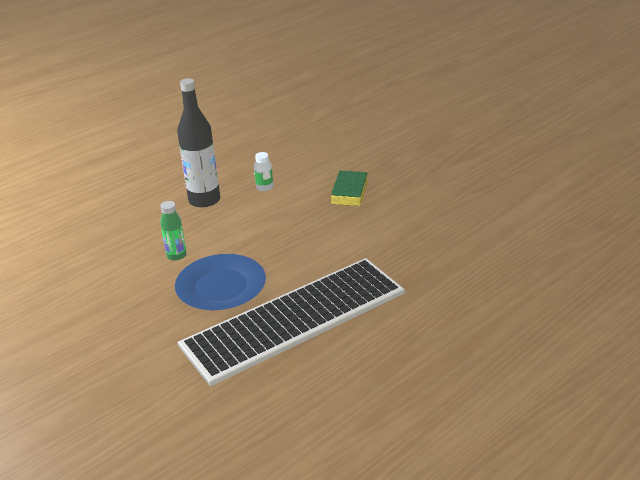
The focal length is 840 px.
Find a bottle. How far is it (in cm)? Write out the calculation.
Pixel: (263, 172)
Edges: (261, 152), (265, 190)
Size in pixels = √((265 - 261)² + (190 - 152)²) = 38 px
True size ≈ 9.2 cm
Distance = focal length × true size / size in pixels = 840 × 9.2 / 38 = 203.4 cm
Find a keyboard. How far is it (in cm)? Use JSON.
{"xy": [288, 320], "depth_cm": 158.6}
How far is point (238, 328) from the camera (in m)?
1.57
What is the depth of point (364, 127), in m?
2.24
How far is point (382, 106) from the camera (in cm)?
233.6
